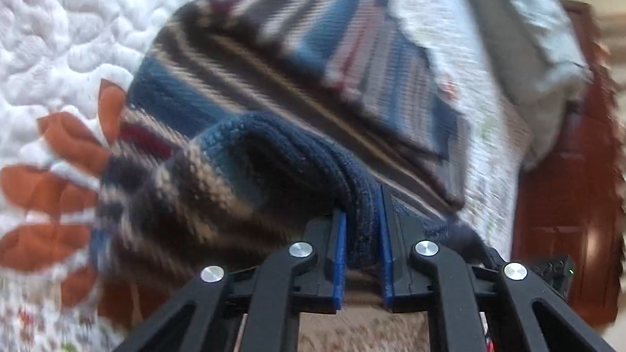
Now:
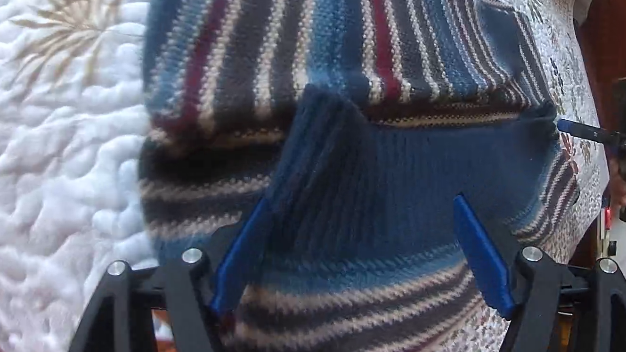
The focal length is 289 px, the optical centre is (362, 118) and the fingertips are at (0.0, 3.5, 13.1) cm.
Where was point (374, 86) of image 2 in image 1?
[328, 77]
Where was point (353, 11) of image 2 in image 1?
[341, 31]
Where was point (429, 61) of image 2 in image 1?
[372, 91]
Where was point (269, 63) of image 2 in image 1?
[278, 21]
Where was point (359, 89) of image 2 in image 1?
[318, 71]
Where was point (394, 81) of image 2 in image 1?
[342, 84]
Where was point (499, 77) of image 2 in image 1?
[422, 143]
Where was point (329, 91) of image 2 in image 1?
[299, 58]
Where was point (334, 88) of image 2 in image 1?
[304, 59]
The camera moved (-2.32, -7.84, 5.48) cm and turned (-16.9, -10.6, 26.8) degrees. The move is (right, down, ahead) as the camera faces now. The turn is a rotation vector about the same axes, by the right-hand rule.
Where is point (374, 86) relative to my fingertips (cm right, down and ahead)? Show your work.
In image 1: (328, 77)
Lens distortion: small
Without the rotation = (328, 77) rotated by (16.9, 10.6, -26.8) degrees = (343, -3)
Parallax in y = -3 - 86 = -89 px
Pixels from centre = -3 - 118 = -121 px
Depth = (focal length * move down - pixels from centre * move ahead) / parallax = (289 * (-7.84) - (-121) * 5.48) / (-89) = (-2265.76 - (-663.08)) / (-89) = -1602.68 / (-89) = 18.0 cm
Right of the camera = (x - centre x) * depth / focal length = (374 - 362) * 18.0 / 289 = 0.7 cm
Down from the camera = (y - centre y) * depth / focal length = (86 - 118) * 18.0 / 289 = -2.0 cm
From the fingertips = (right, down, depth) - fingertips = (0.7, -2.0, 18.0) - (0.0, 3.5, 13.1) = (0.7, -5.5, 4.9) cm
Would the fingertips close on that exact spot? no
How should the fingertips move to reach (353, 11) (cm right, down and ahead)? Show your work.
In image 1: (341, 31)
Lens distortion: small
Without the rotation = (341, 31) rotated by (16.9, 10.6, -26.8) degrees = (330, -60)
Parallax in y = -60 - 11 = -71 px
Pixels from centre = -60 - 118 = -178 px
Depth = (focal length * move down - pixels from centre * move ahead) / parallax = (289 * (-7.84) - (-178) * 5.48) / (-71) = (-2265.76 - (-975.44)) / (-71) = -1290.32 / (-71) = 18.2 cm
Right of the camera: about -0.6 cm
Down from the camera: about -7.1 cm
From the fingertips = (right, down, depth) - fingertips = (-0.6, -7.1, 18.2) - (0.0, 3.5, 13.1) = (-0.6, -10.6, 5.1) cm
Would the fingertips close on that exact spot? no
